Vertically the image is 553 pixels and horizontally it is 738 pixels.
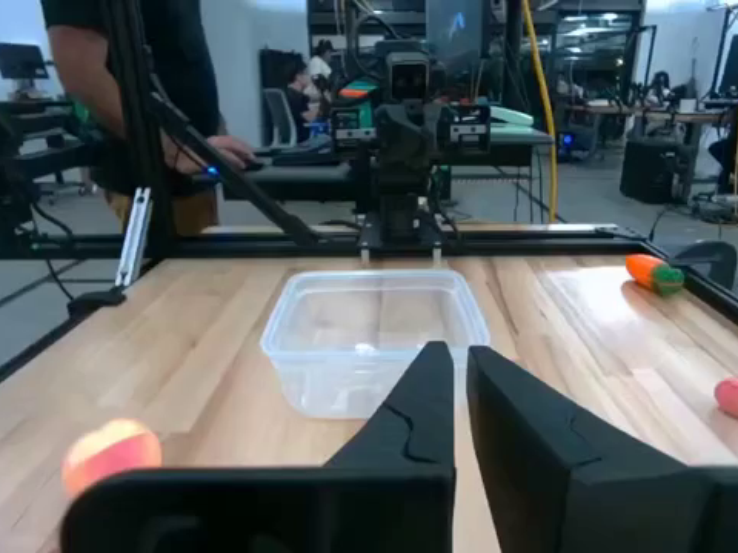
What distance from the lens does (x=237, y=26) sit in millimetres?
5771

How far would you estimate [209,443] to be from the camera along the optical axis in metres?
0.37

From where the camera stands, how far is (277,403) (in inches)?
16.26

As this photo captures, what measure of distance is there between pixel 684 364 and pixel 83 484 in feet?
1.60

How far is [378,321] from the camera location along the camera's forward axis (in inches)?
20.21

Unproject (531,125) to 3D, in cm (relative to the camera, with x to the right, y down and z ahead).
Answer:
(35.2, -32.8, 105.6)

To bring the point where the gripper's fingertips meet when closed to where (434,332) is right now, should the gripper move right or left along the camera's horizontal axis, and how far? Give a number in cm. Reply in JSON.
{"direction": "right", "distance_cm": 5.0}

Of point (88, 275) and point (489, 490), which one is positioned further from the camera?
point (88, 275)

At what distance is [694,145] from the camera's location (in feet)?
15.07

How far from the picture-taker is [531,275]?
2.199ft

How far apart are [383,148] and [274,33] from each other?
5726 mm

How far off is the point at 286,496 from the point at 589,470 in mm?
38

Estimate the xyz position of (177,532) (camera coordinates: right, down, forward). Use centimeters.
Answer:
(-1.4, 1.9, 3.7)

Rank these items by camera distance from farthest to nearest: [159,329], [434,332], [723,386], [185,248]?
[185,248]
[159,329]
[434,332]
[723,386]

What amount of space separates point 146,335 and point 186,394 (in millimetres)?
137

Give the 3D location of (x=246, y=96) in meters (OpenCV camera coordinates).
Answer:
(-1.439, -2.146, 6.010)

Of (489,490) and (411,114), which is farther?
(411,114)

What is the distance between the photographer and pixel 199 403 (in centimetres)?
41.8

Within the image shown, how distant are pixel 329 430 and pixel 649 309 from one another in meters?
0.41

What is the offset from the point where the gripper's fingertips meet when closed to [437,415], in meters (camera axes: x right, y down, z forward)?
(-0.008, 0.001, -0.037)

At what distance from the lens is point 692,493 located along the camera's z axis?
0.04 metres

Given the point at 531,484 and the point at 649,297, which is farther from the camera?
the point at 649,297

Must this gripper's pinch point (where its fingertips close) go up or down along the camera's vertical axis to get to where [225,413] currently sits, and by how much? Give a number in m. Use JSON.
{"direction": "down", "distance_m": 0.090}

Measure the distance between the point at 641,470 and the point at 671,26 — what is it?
586.3cm

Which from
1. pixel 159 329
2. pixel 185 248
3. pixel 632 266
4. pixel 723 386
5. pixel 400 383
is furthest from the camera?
pixel 185 248

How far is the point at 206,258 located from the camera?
2.556ft

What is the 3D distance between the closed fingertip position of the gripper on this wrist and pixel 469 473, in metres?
0.25
